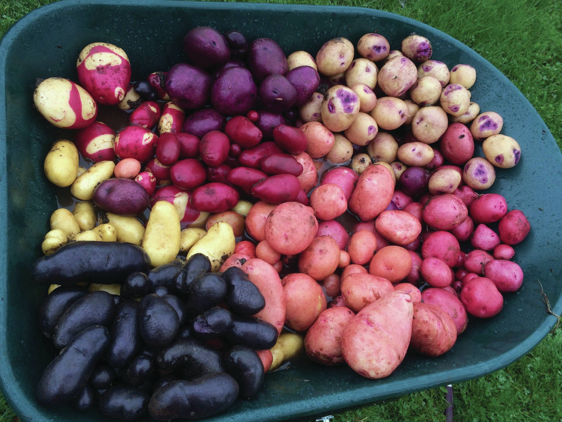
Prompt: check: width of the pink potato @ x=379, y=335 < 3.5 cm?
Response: no

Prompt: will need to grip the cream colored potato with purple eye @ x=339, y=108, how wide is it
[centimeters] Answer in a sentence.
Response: It's about 6.0 cm across.

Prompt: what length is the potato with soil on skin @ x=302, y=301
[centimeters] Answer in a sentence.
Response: It measures roughly 8.2 cm.

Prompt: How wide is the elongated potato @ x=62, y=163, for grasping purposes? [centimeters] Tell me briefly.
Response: About 4.9 cm across.

